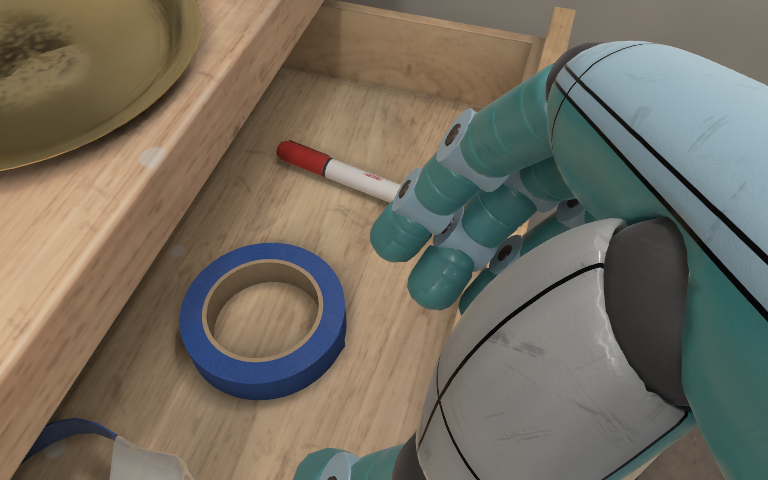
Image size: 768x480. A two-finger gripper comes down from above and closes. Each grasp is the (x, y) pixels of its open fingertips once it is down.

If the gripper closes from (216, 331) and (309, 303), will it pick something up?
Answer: No

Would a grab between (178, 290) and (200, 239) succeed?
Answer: No

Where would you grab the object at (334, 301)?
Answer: [[293, 324], [306, 236]]

